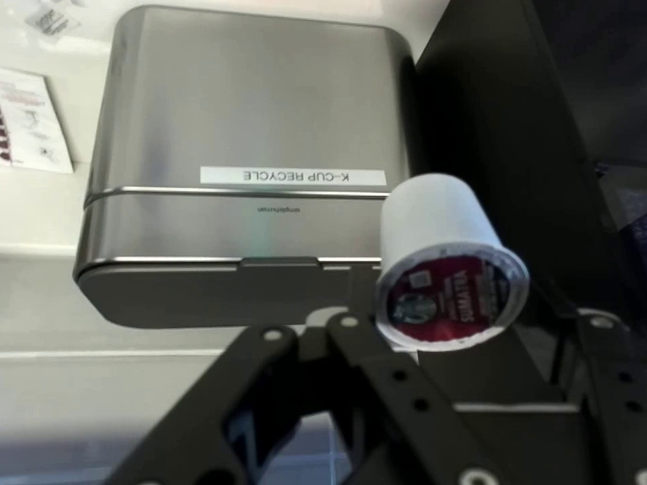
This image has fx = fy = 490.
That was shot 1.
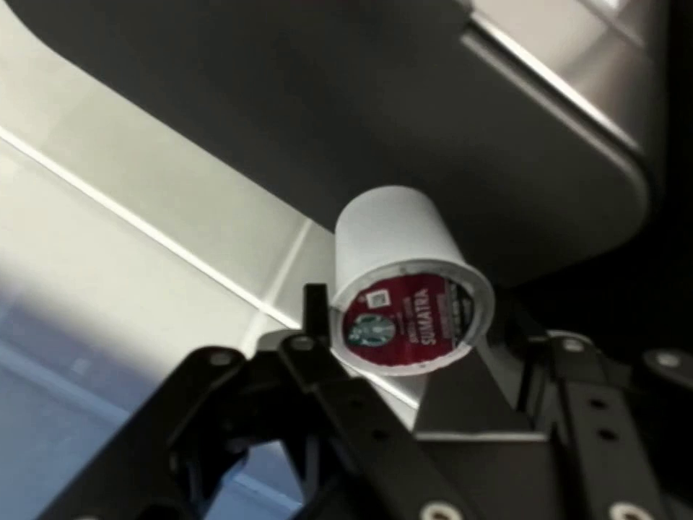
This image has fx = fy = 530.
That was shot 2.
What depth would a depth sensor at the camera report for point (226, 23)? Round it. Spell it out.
six inches
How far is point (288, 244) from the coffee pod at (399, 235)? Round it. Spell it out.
nine inches
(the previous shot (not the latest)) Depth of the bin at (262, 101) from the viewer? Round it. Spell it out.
fourteen inches
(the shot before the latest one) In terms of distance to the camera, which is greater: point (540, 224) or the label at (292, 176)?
the label at (292, 176)
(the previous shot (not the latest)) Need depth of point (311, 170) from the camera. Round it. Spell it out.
thirteen inches
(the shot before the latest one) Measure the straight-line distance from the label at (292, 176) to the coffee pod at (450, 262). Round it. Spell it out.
seven inches
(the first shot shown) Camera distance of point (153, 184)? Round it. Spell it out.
twelve inches
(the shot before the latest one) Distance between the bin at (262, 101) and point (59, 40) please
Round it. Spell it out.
seven inches
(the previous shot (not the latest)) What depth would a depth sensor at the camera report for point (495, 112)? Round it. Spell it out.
twelve inches
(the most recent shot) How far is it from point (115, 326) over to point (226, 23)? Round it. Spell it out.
eight inches
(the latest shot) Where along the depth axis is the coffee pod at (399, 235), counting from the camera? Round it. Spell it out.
six inches
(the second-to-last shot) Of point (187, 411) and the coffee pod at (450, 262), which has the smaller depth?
point (187, 411)
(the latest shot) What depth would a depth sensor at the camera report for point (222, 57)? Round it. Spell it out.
seven inches
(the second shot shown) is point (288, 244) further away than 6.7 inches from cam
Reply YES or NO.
YES
